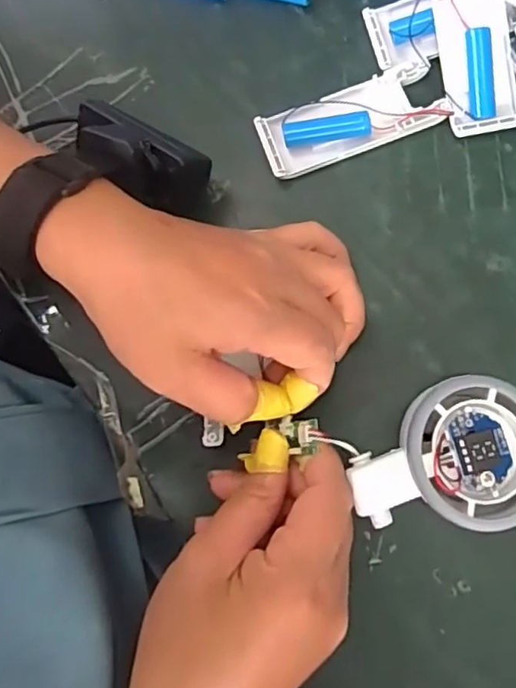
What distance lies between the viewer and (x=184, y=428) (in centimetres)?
32.2

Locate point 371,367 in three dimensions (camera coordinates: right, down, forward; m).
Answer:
(0.060, 0.007, 0.308)

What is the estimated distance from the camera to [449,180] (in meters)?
0.308

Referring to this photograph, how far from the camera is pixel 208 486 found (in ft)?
1.018

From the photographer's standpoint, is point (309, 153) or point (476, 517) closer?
point (476, 517)

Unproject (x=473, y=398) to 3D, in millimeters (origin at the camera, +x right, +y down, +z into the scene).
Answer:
(92, 19, 252)

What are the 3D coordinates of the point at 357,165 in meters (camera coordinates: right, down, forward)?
(0.058, -0.104, 0.319)

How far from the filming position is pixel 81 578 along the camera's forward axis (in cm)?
30.4

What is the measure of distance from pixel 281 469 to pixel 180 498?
6.1cm

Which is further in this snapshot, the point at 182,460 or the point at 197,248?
the point at 182,460

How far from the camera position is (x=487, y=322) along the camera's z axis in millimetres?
299

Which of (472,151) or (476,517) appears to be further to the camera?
(472,151)

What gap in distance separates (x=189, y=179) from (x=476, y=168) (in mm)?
158

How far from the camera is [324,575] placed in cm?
25.2

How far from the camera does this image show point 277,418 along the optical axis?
286 mm

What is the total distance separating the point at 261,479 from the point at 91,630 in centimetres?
9.2

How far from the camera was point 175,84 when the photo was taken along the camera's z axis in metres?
0.343

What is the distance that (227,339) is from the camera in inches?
9.82

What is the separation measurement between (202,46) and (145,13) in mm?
49

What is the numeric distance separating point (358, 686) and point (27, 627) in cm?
14.3

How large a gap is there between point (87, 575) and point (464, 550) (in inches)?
6.78
